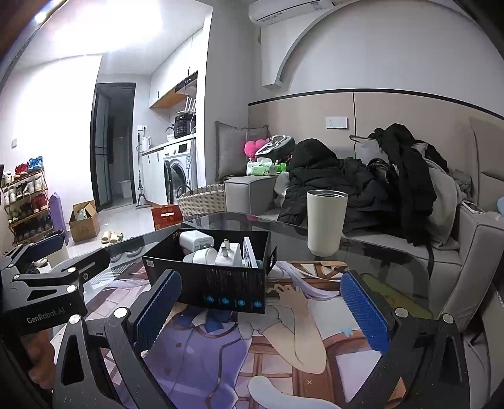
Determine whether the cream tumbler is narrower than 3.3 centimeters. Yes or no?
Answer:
No.
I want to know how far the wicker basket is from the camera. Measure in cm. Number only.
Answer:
120.2
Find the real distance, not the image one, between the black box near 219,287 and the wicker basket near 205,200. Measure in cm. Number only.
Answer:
104.1
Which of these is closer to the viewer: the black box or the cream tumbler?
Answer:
black box
